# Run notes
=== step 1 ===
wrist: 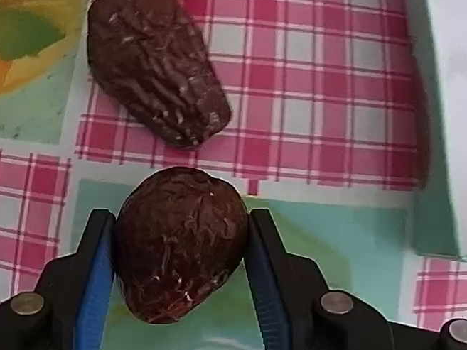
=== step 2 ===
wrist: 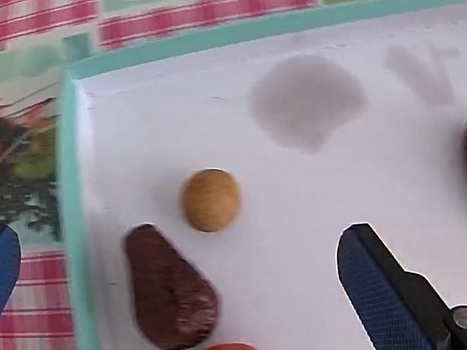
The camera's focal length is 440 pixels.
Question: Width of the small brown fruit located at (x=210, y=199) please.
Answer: about 25 millimetres

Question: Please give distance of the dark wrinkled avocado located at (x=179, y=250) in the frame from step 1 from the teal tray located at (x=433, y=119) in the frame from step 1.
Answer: about 82 millimetres

